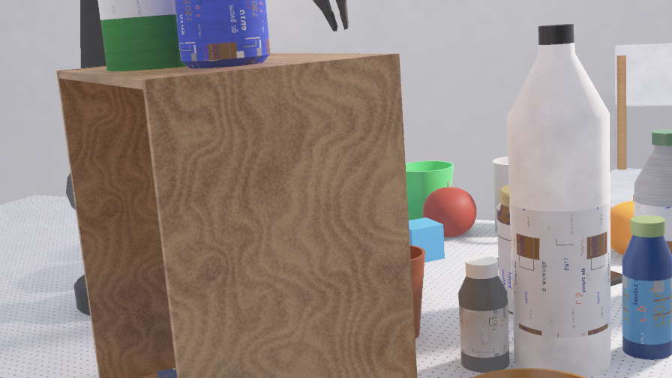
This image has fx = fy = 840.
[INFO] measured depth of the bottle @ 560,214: 28.5 inches
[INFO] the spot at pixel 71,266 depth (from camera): 48.7 inches
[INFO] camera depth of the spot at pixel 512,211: 30.0 inches
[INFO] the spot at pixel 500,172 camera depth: 47.8 inches
